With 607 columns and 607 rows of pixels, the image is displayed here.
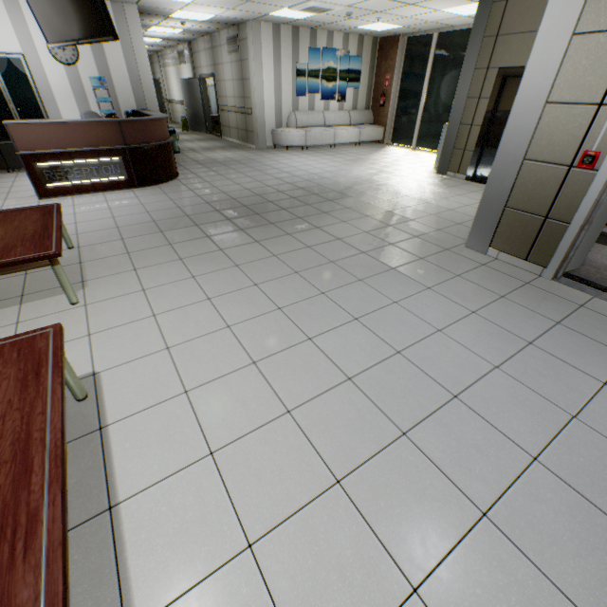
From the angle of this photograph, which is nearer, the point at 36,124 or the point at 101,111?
the point at 36,124

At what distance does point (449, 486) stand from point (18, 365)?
2249 mm

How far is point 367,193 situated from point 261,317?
4.49 m

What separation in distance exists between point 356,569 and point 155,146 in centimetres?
717

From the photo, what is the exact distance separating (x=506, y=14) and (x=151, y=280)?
7867 mm

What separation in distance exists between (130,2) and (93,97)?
226 centimetres

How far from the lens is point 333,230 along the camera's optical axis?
14.6ft

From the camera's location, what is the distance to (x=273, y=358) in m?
2.30

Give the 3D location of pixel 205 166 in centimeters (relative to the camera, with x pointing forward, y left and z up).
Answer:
(804, 260, 363)

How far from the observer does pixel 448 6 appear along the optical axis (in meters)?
6.81

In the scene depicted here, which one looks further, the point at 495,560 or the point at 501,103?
the point at 501,103

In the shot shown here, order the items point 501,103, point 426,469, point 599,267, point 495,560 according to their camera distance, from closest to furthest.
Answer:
point 495,560
point 426,469
point 599,267
point 501,103

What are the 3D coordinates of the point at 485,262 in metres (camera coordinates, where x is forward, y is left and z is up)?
(3.68, -2.20, 0.50)

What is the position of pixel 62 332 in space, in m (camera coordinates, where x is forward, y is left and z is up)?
(1.71, 1.36, -0.16)

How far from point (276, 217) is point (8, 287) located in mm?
3349

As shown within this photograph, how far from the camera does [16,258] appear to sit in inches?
95.3

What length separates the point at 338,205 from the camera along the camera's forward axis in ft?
17.9

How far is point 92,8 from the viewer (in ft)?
9.48

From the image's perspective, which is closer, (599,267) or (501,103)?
(599,267)

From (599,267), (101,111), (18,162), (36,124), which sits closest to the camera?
(599,267)

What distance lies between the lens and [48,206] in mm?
3492

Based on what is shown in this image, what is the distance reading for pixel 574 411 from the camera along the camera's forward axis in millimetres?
1957

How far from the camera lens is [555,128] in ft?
9.64
